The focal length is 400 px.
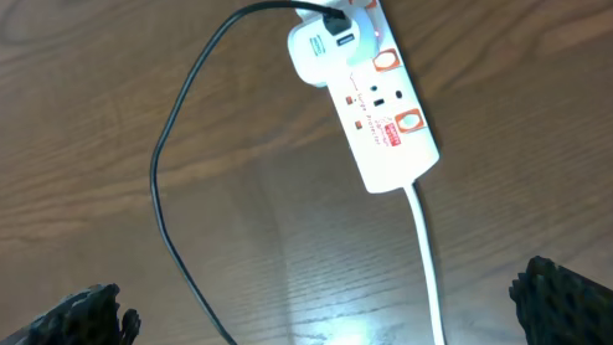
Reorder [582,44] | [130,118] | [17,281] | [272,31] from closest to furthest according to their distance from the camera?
[582,44]
[272,31]
[130,118]
[17,281]

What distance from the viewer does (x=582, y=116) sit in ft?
1.054

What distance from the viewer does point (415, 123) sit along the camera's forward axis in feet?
1.086

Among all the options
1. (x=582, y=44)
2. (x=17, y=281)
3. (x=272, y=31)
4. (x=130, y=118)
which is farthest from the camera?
(x=17, y=281)

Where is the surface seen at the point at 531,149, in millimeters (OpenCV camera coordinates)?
(185, -19, 331)

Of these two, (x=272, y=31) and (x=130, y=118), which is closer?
(x=272, y=31)

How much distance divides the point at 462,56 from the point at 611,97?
0.118 metres

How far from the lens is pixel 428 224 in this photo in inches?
13.91

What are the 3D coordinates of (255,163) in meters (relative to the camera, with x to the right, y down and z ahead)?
(-0.050, -0.009, 0.391)

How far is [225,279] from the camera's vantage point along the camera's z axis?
1.328ft

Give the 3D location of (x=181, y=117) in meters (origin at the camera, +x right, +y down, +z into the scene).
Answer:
(-0.128, -0.057, 0.409)

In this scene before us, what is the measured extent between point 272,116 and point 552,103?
0.790ft

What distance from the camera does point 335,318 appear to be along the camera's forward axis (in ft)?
1.243

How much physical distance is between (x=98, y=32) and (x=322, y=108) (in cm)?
26.5

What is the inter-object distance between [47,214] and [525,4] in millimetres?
530

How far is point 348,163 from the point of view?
1.210ft

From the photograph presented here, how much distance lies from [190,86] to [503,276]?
33.8 cm

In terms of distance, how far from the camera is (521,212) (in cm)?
33.5

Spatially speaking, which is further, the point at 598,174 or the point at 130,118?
the point at 130,118

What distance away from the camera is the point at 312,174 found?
378mm

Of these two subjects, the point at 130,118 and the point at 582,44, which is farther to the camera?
the point at 130,118

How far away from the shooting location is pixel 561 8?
0.322 metres

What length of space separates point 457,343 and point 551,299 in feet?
1.016
